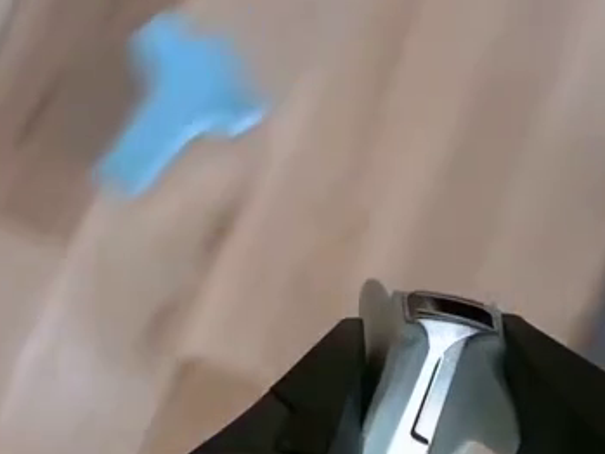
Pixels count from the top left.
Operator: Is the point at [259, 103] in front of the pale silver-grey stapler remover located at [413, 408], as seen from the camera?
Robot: No.
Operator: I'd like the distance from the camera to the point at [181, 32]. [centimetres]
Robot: 16.8 cm.
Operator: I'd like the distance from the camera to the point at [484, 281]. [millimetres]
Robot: 211 mm.
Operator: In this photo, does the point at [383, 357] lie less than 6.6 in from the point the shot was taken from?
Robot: Yes.
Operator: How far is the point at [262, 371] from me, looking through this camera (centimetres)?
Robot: 19.8 cm.
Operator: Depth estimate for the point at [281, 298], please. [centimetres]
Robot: 19.9 cm.
